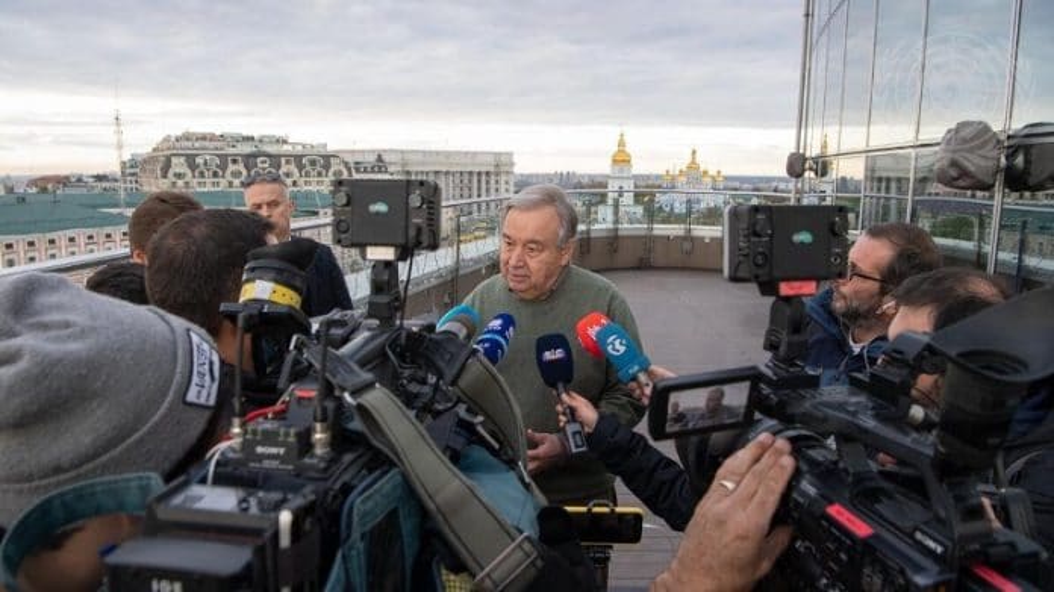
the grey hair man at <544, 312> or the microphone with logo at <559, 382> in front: the microphone with logo
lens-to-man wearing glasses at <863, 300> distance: 257cm
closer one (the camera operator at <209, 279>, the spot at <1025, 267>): the camera operator at <209, 279>
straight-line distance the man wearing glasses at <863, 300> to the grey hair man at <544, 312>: 86cm
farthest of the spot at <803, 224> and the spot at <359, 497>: the spot at <803, 224>
